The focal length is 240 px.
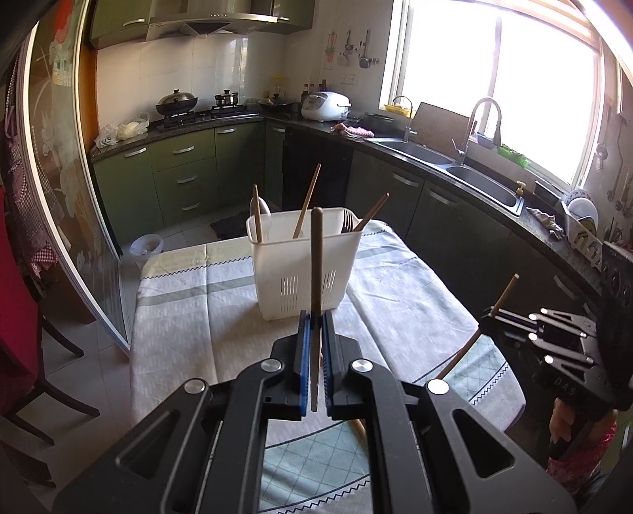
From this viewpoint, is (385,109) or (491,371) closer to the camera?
(491,371)

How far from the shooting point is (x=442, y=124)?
1115 millimetres

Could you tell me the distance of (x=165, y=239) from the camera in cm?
158.9

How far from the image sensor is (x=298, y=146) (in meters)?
1.398

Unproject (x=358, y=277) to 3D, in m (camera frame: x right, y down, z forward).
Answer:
(0.085, 0.035, 0.464)

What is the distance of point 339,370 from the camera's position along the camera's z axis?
0.255 ft

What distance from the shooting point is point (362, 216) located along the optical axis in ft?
4.005

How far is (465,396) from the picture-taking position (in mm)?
280

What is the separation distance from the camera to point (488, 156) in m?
1.010

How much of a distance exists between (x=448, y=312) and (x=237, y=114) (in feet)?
5.966

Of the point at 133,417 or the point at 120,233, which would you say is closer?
the point at 133,417

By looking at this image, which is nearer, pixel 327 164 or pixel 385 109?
pixel 327 164

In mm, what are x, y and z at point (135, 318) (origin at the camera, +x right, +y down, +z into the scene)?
(-309, 103, 329)

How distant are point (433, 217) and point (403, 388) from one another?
3.170 feet

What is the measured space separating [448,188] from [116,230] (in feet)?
6.417

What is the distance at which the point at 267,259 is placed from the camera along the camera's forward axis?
0.924 feet

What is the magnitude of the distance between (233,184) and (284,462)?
6.008ft

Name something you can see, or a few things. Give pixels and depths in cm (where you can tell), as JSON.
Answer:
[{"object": "white utensil caddy", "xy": [305, 265]}, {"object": "cloth-covered table", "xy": [404, 285], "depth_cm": 46.0}]
